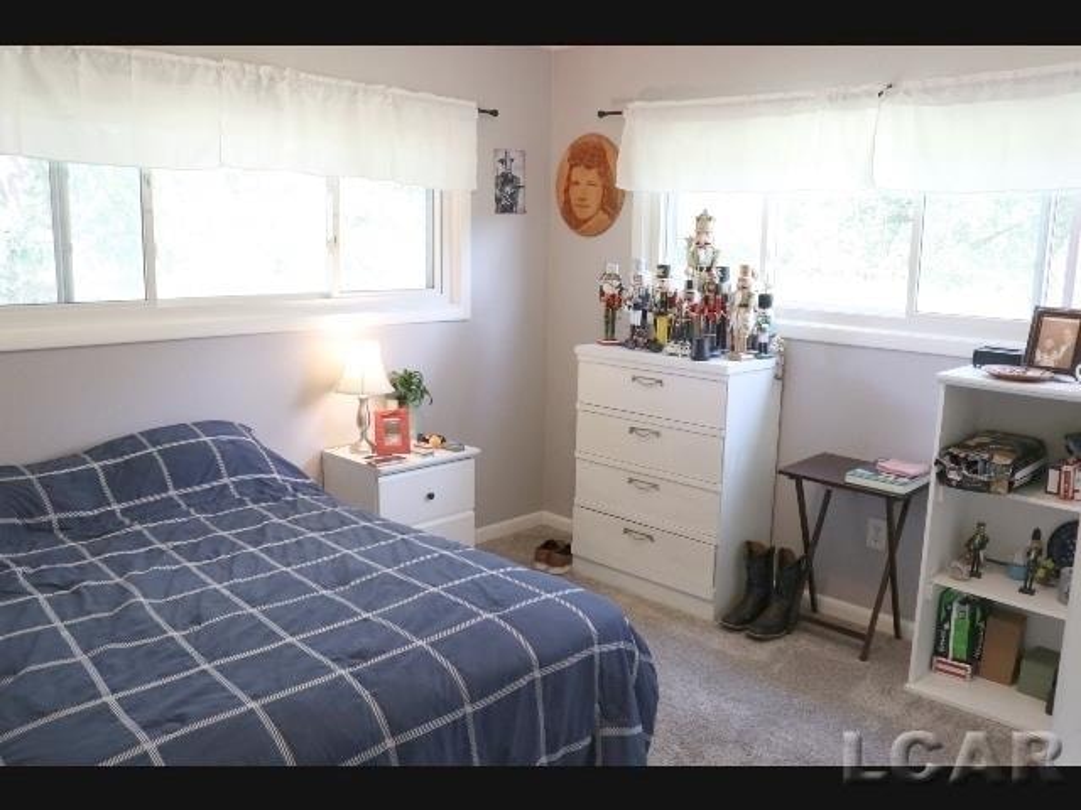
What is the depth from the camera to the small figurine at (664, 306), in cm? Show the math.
Opposite edges: (667, 264), (660, 349)
True size parallel to the image plane ≈ 33.6 cm
Size in the image = √((667 - 660)² + (349 - 264)²) = 85 px
Focal length ≈ 920 px
Depth = focal length × true size / size in the image = 920 × 33.6 / 85 = 363.7 cm
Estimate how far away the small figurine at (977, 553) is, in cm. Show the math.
Opposite edges: (982, 521), (970, 577)
True size parallel to the image plane ≈ 18.3 cm
Size in the image = √((982 - 970)² + (577 - 521)²) = 57 px
Depth = focal length × true size / size in the image = 920 × 18.3 / 57 = 295.4 cm
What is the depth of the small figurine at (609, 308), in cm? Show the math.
Opposite edges: (611, 263), (611, 343)
True size parallel to the image plane ≈ 33.3 cm
Size in the image = 343 - 263 = 80 px
Depth = focal length × true size / size in the image = 920 × 33.3 / 80 = 382.9 cm
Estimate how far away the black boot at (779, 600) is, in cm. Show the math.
Opposite edges: (792, 550), (756, 641)
True size parallel to the image plane ≈ 35.8 cm
Size in the image = √((792 - 756)² + (641 - 550)²) = 98 px
Depth = focal length × true size / size in the image = 920 × 35.8 / 98 = 336.1 cm
